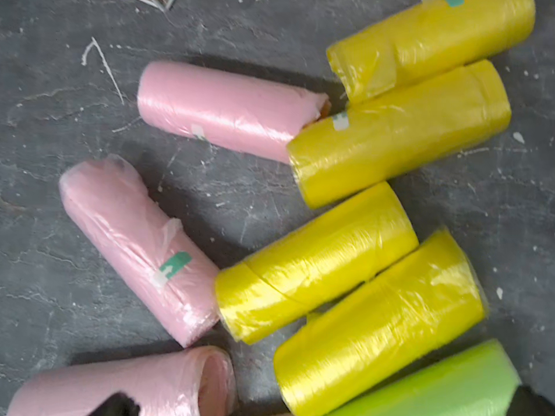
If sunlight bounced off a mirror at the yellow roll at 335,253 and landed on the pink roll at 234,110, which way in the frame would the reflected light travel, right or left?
left

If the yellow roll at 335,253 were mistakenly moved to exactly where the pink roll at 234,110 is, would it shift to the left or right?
left

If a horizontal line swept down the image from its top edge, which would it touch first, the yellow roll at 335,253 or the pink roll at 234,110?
the pink roll

